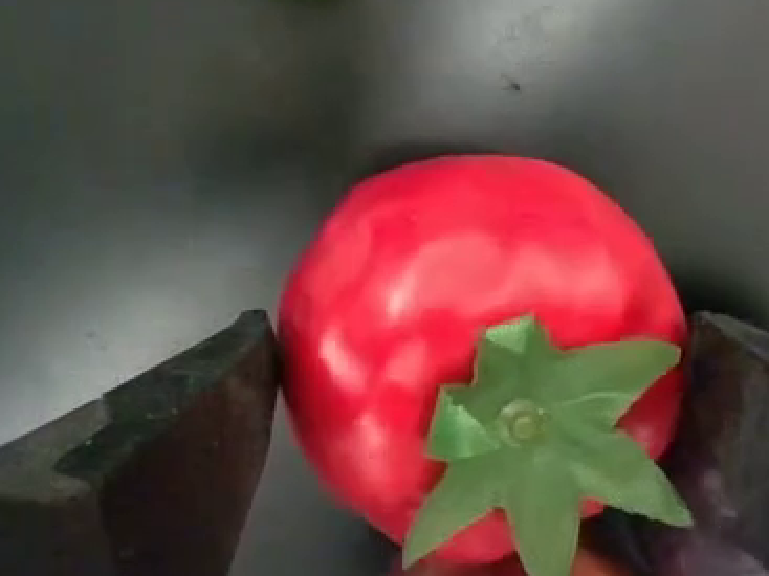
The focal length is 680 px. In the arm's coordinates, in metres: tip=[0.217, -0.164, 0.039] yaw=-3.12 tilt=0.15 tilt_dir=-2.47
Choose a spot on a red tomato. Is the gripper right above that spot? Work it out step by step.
Red tomato: at (459, 331)
Going straight down, the gripper lands at: (487, 340)
Offset right in the picture ~ -0.007 m
Offset up in the picture ~ 0.007 m
Picture right, in the arm's axes = (cos(yaw), sin(yaw)) = (cos(-3.12), sin(-3.12)) = (-1.000, -0.022)
Picture up, in the arm's axes = (-sin(yaw), cos(yaw)) = (0.022, -1.000)
Move = offset right * picture right + offset up * picture up = -0.007 * (-1.000, -0.022) + 0.007 * (0.022, -1.000) = (0.007, -0.007) m
Goal = tip + move = (0.217, -0.164) + (0.007, -0.007) = (0.224, -0.171) m
Length of the move = sqrt(0.007**2 + (-0.007)**2) = 0.010 m
Lined up (within 0.02 m)? 0.010 < 0.02, so yes
